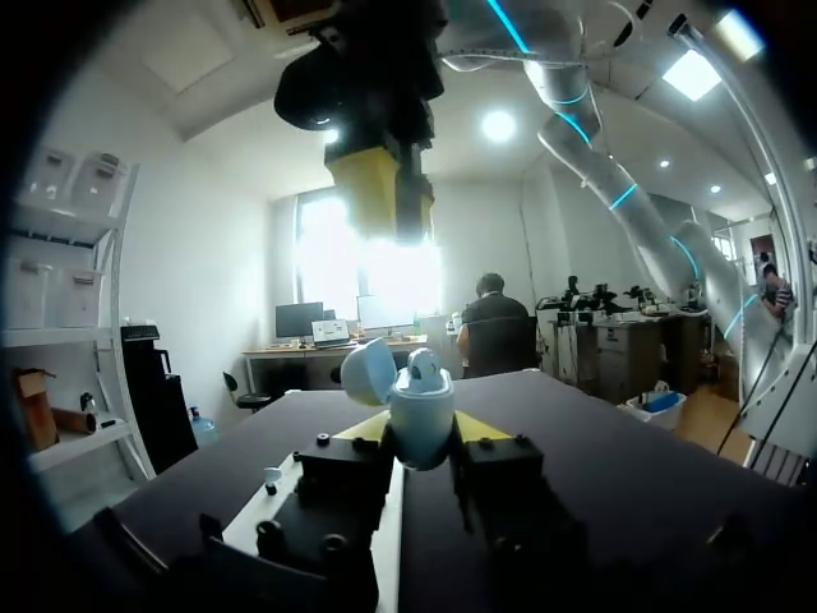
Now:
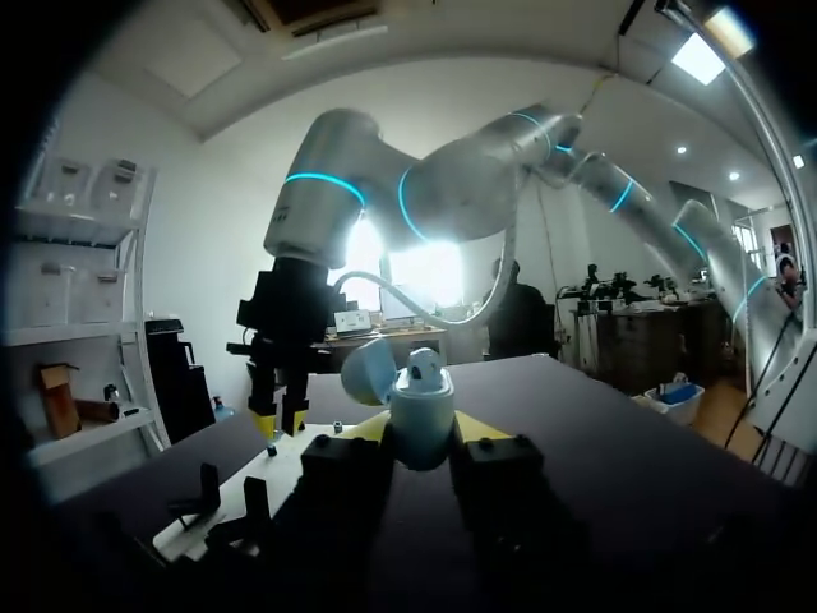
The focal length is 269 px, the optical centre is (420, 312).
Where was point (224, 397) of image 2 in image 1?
[201, 408]
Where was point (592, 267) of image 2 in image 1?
[573, 279]
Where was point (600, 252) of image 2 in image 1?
[580, 264]
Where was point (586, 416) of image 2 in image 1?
[592, 435]
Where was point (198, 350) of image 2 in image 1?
[174, 358]
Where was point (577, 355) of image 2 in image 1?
[557, 365]
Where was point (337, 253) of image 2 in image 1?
moved
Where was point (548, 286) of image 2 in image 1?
[527, 298]
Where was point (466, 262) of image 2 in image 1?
[445, 273]
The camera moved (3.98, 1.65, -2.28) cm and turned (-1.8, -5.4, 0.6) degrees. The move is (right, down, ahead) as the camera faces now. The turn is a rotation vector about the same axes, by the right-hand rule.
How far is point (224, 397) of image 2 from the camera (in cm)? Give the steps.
Match in image 1: (201, 408)
Lens distortion: too large to triangulate
Depth by eye ≈ 165.6 cm
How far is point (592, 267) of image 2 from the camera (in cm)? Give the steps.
Match in image 1: (573, 279)
Lens distortion: too large to triangulate
Depth by eye ≈ 172.5 cm
